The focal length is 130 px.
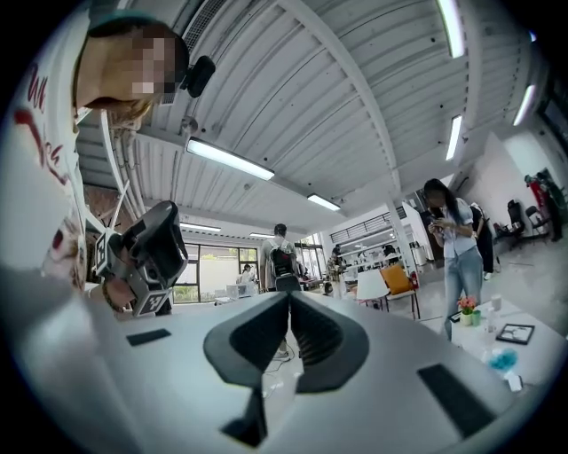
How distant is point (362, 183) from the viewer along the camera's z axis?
3093 mm

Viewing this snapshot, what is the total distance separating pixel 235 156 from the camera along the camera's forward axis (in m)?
1.54

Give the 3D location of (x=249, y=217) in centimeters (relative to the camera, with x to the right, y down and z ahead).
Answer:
(-117.8, -25.8, 408.9)

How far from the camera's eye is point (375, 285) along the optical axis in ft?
2.37

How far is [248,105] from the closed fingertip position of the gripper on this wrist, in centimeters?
196.8

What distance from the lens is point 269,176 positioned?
6.578 ft

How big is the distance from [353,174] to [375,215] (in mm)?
6443

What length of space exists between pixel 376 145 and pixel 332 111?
118.6 cm

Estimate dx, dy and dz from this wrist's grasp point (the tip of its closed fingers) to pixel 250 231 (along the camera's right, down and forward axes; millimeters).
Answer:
(-1455, 186, 5102)

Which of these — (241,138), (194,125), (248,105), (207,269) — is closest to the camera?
(194,125)

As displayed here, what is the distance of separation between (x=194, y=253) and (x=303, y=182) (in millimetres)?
4794

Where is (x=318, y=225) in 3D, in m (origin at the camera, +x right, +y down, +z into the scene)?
(1.301, -0.009, 5.557)

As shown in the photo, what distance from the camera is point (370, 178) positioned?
2923 mm

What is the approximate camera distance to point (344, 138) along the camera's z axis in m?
1.87

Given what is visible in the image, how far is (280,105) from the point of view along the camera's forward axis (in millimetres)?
1319

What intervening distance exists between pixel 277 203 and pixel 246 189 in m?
1.04

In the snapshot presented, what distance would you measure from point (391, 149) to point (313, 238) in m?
5.70

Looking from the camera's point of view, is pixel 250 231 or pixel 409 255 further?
pixel 250 231

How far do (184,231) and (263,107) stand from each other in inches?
195.56

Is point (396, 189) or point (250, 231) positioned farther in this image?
point (250, 231)

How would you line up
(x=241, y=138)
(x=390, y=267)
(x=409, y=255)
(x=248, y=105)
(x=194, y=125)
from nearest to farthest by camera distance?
(x=194, y=125)
(x=248, y=105)
(x=241, y=138)
(x=390, y=267)
(x=409, y=255)

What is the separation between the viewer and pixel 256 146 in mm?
1865

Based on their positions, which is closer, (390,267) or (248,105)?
(248,105)

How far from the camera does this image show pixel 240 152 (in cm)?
191.2

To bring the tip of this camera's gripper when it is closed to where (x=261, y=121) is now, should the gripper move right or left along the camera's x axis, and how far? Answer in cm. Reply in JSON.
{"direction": "left", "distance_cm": 33.8}

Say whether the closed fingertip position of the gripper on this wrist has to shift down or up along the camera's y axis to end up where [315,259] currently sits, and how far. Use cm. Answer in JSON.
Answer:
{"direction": "down", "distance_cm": 175.3}

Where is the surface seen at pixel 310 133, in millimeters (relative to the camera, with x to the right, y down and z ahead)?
(341, -1391, 1757)
